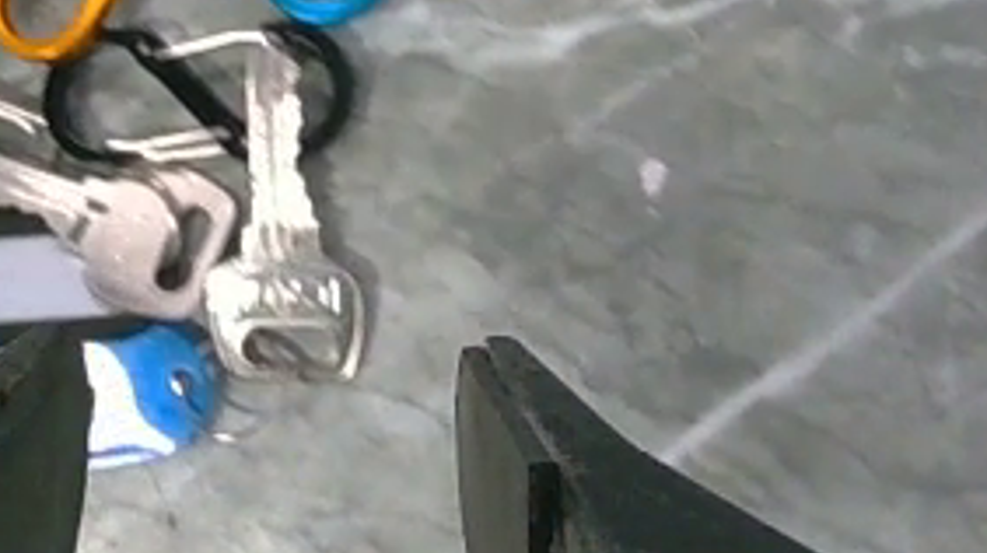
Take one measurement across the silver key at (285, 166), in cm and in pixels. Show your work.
True size ~ 5.0 cm
Endpoints: (285, 50), (285, 376)
Size in the image = 376 - 50 = 326 px
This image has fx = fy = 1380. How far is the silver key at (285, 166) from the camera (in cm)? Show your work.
Distance = focal length * true size / size in the image = 1380 * 5.0 / 326 = 21.2 cm
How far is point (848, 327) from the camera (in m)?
0.196
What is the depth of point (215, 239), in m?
0.216
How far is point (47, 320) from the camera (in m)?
0.217
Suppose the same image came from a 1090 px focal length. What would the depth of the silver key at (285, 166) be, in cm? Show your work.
Distance = focal length * true size / size in the image = 1090 * 5.0 / 326 = 16.7 cm
